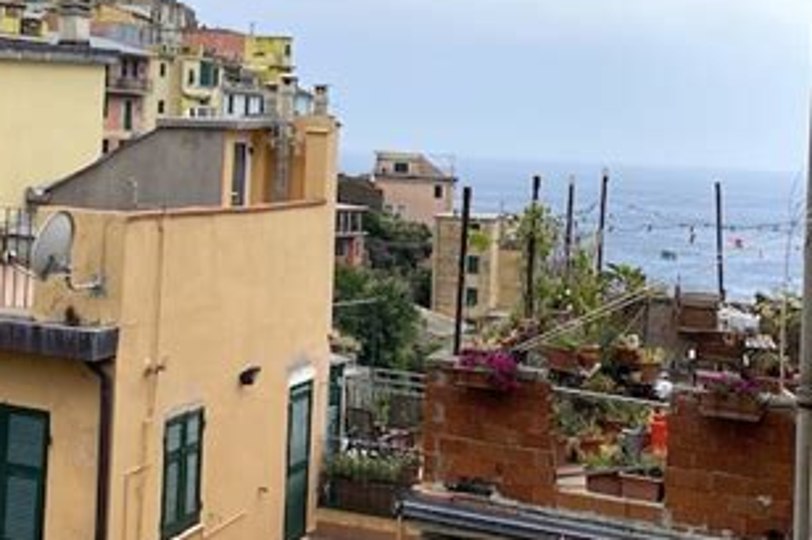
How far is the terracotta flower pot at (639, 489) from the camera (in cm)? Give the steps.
Opposite edges: (620, 486), (663, 491)
True size ≈ 30.6 cm
Apparent size = √((663 - 620)² + (491 - 486)²) = 43 px
Focal length ≈ 1240 px
Distance = focal length × true size / apparent size = 1240 × 30.6 / 43 = 882.4 cm
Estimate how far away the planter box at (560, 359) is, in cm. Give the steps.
Opposite edges: (541, 354), (578, 358)
True size ≈ 31.2 cm
Apparent size = √((578 - 541)² + (358 - 354)²) = 37 px
Distance = focal length × true size / apparent size = 1240 × 31.2 / 37 = 1045.6 cm
